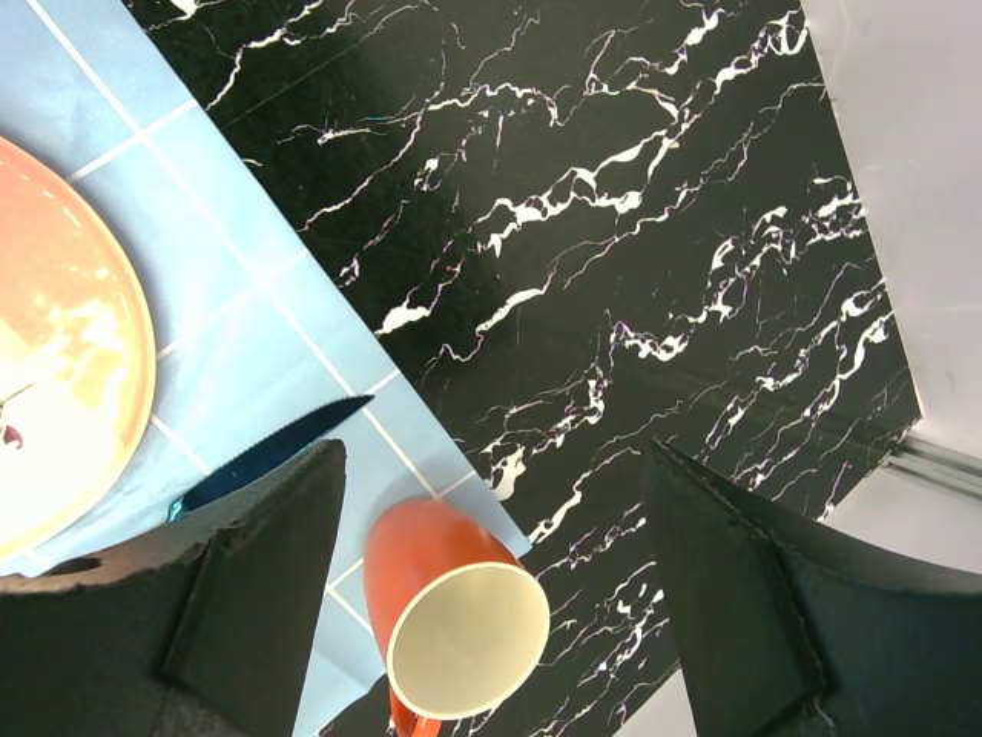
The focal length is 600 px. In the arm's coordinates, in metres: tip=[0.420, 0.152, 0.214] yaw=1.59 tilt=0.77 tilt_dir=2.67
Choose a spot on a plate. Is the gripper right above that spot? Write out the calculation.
Plate: pixel (77, 330)
Where the gripper would land: (339, 343)
Gap right in the image ≈ -0.118 m
Gap up in the image ≈ 0.015 m
Image right, in the arm's axes = (cos(yaw), sin(yaw)) = (cos(1.59), sin(1.59)) = (-0.019, 1.000)
Image up, in the arm's axes = (-sin(yaw), cos(yaw)) = (-1.000, -0.019)
Move = gap right × image right + gap up × image up = -0.118 × (-0.019, 1.000) + 0.015 × (-1.000, -0.019) = (-0.013, -0.118) m
Goal = tip + move = (0.420, 0.152) + (-0.013, -0.118) = (0.407, 0.034) m
Distance to move = √((-0.013)² + (-0.118)²) = 0.119 m
Lined up (within 0.02 m)? 0.119 ≥ 0.02, so no
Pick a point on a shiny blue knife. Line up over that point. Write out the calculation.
Shiny blue knife: pixel (292, 438)
Where the gripper would land: (339, 343)
Gap right in the image ≈ -0.028 m
Gap up in the image ≈ -0.050 m
Image right, in the arm's axes = (cos(yaw), sin(yaw)) = (cos(1.59), sin(1.59)) = (-0.019, 1.000)
Image up, in the arm's axes = (-sin(yaw), cos(yaw)) = (-1.000, -0.019)
Move = gap right × image right + gap up × image up = -0.028 × (-0.019, 1.000) + (-0.050) × (-1.000, -0.019) = (0.051, -0.027) m
Goal = tip + move = (0.420, 0.152) + (0.051, -0.027) = (0.471, 0.125) m
Distance to move = √(0.051² + (-0.027)²) = 0.058 m
Lined up before moving (within 0.02 m)? 0.058 ≥ 0.02, so no
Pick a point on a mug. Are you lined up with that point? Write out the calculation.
Mug: pixel (458, 614)
Where the gripper would land: (339, 343)
Gap right in the image ≈ 0.046 m
Gap up in the image ≈ -0.148 m
Image right, in the arm's axes = (cos(yaw), sin(yaw)) = (cos(1.59), sin(1.59)) = (-0.019, 1.000)
Image up, in the arm's axes = (-sin(yaw), cos(yaw)) = (-1.000, -0.019)
Move = gap right × image right + gap up × image up = 0.046 × (-0.019, 1.000) + (-0.148) × (-1.000, -0.019) = (0.147, 0.049) m
Goal = tip + move = (0.420, 0.152) + (0.147, 0.049) = (0.567, 0.201) m
Distance to move = √(0.147² + 0.049²) = 0.155 m
Lined up (within 0.02 m)? 0.155 ≥ 0.02, so no
